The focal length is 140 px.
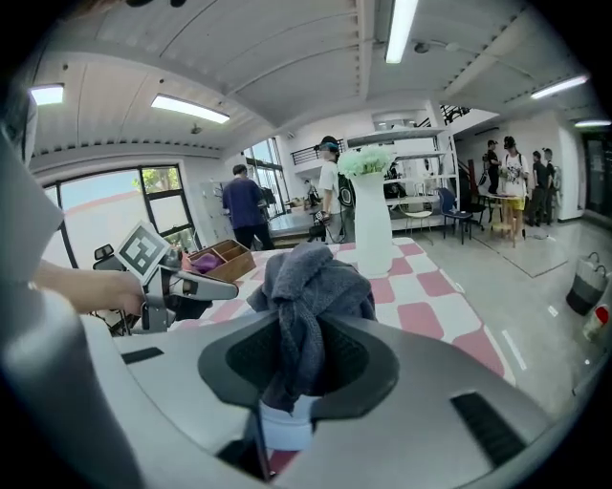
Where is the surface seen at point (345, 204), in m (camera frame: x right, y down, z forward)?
(0.436, -0.374, 1.435)

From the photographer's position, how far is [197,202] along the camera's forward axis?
9.385 feet

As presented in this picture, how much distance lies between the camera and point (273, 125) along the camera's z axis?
2.602 metres

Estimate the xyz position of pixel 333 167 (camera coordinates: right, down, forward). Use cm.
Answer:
(30.1, -74.3, 135.4)

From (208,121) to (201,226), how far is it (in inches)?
88.71

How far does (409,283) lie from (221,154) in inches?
189.85

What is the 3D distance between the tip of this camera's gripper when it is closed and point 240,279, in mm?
420

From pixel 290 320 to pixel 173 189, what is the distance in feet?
13.025

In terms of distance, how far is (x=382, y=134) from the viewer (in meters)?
1.911

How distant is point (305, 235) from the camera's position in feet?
10.804

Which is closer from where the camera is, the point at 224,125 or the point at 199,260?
the point at 199,260

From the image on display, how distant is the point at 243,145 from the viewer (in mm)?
3165

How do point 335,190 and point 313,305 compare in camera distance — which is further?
point 335,190

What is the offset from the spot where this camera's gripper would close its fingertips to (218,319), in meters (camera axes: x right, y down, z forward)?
(-0.192, 0.131, 0.180)

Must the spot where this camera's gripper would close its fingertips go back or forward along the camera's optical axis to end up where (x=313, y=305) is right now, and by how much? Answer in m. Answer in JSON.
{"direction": "back", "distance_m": 0.024}

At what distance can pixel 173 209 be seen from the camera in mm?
2535

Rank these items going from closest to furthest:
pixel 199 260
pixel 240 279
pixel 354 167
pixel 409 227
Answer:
pixel 354 167, pixel 199 260, pixel 240 279, pixel 409 227

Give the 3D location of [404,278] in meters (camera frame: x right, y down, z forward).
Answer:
(0.232, 0.086, 0.286)

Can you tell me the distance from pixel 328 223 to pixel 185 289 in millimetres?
1538

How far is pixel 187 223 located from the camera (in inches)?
112.22

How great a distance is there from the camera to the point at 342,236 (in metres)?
1.639

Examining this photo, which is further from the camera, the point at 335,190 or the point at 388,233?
the point at 335,190

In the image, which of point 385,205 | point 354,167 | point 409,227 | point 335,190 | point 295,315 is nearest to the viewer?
point 295,315

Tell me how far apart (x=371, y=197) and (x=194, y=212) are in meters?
3.698

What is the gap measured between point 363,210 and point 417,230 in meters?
2.922

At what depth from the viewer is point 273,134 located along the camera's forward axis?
2910mm

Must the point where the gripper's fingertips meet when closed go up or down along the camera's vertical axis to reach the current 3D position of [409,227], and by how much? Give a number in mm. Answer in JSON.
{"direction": "up", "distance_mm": 299}
